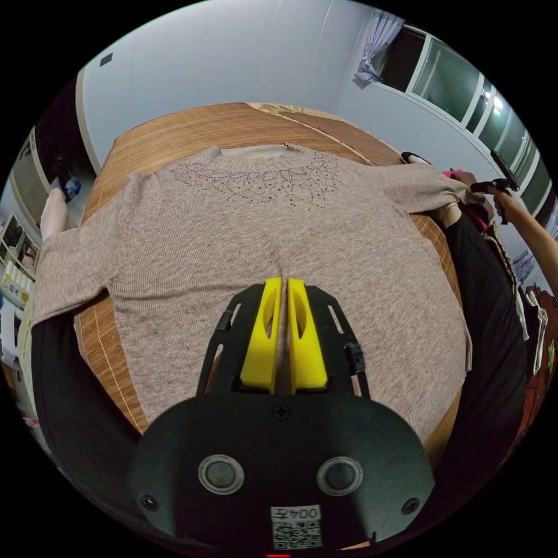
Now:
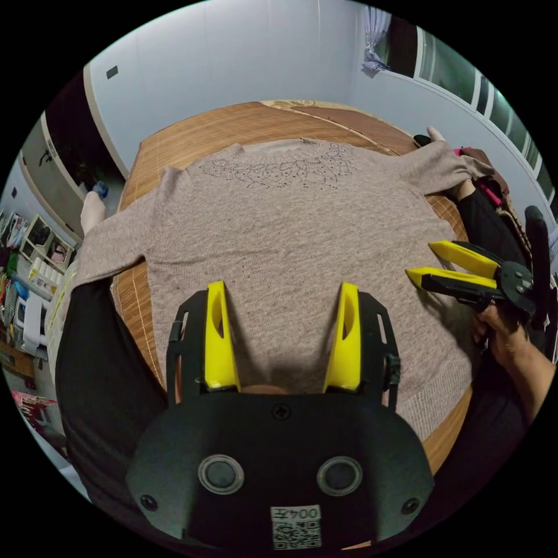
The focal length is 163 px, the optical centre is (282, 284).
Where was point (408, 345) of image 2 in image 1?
[398, 373]
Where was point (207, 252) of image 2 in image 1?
[186, 285]
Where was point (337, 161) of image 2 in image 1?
[323, 173]
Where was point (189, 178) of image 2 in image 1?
[159, 184]
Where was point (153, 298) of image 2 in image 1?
[124, 344]
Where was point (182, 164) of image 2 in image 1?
[153, 169]
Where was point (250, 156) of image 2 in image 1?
[228, 161]
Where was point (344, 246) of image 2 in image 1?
[338, 276]
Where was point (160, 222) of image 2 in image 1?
[124, 243]
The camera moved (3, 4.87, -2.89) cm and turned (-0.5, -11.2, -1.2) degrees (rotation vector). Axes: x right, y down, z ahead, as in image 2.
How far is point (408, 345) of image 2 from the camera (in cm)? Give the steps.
In image 1: (398, 373)
Lens distortion: too large to triangulate
Depth by eye ≈ 18.8 cm
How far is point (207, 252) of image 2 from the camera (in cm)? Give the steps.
In image 1: (186, 285)
Lens distortion: too large to triangulate
Depth by eye ≈ 23.8 cm
